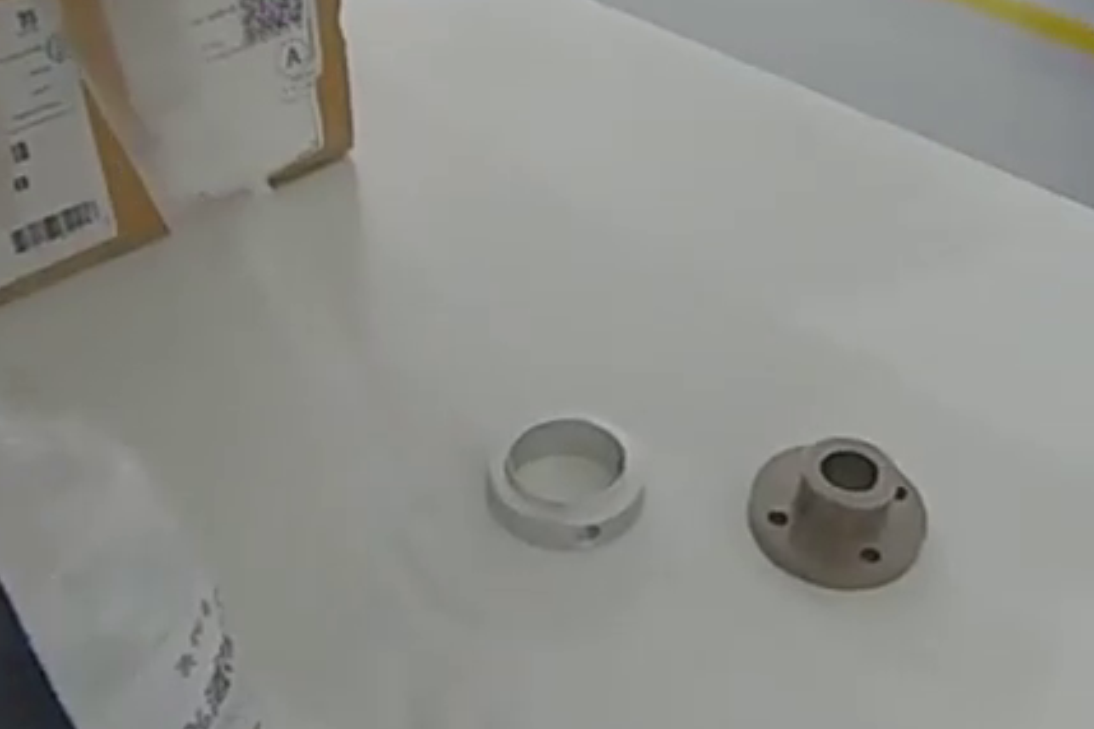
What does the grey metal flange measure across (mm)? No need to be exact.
54 mm
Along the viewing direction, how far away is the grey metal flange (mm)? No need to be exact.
362 mm
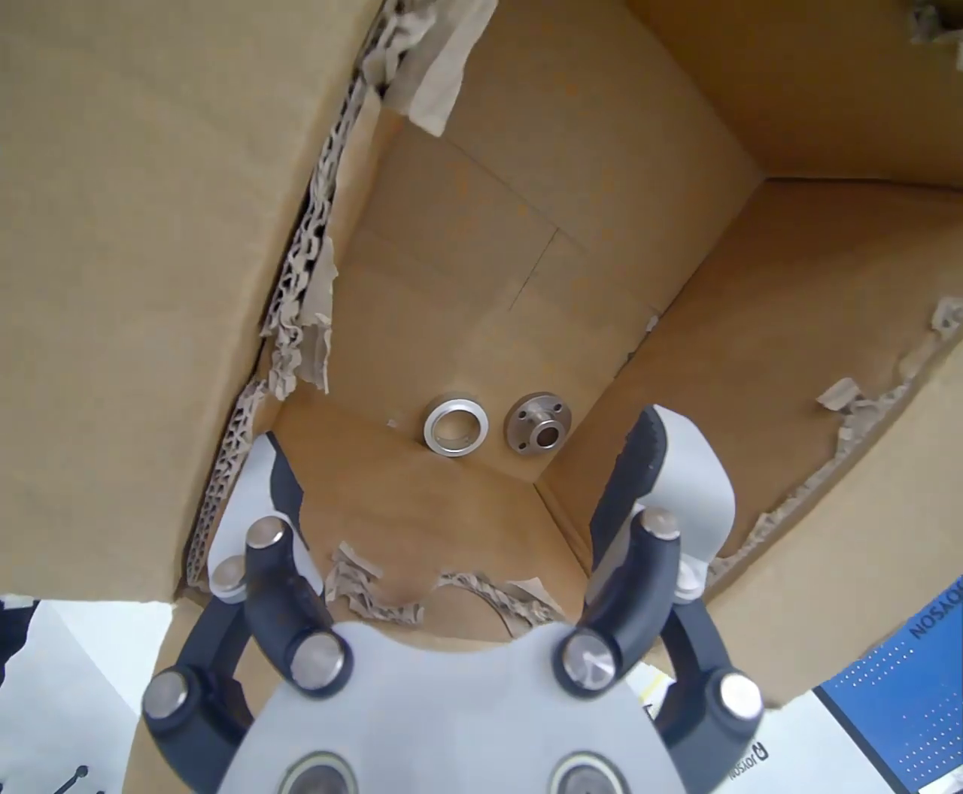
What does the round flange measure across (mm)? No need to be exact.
56 mm
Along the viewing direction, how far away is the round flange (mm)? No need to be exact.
282 mm
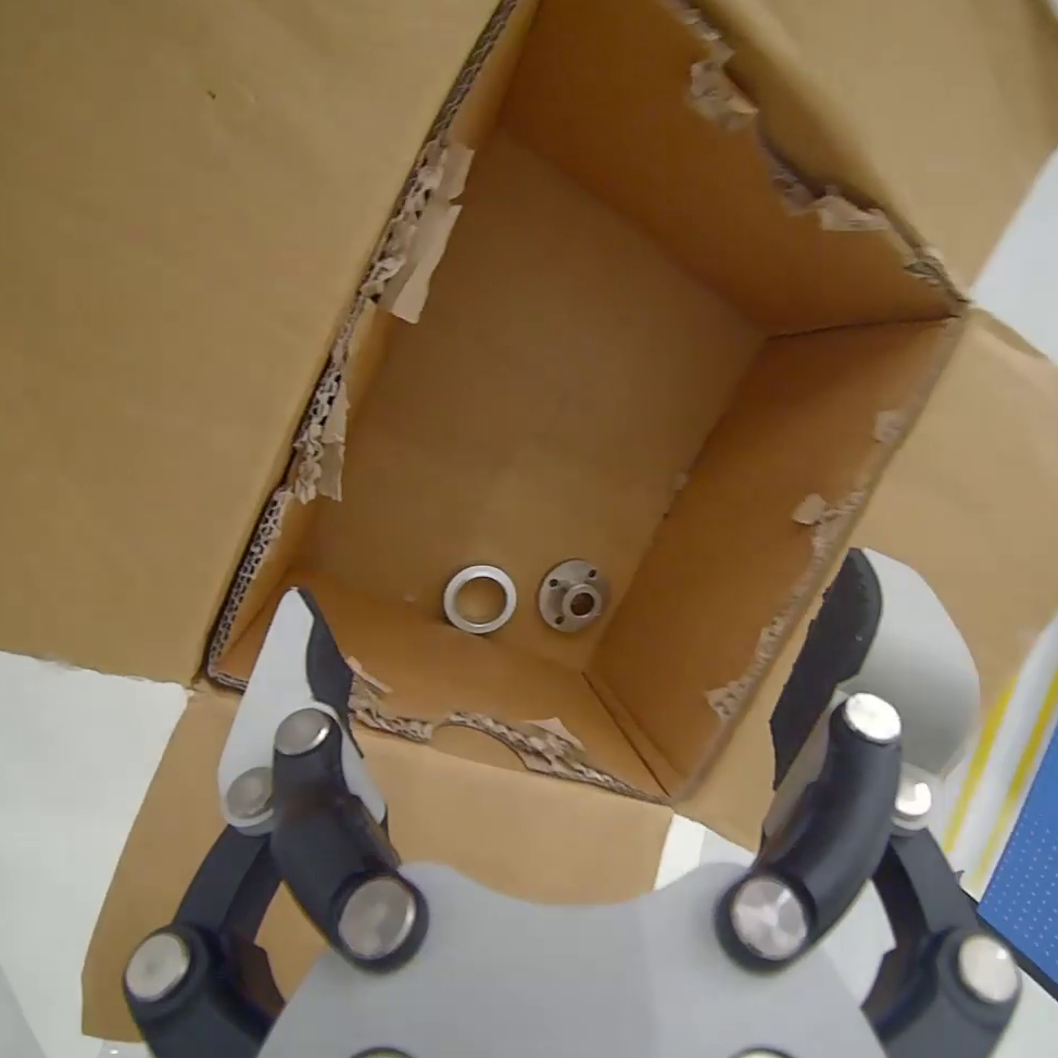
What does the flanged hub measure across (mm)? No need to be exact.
47 mm
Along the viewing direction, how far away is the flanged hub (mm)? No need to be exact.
382 mm
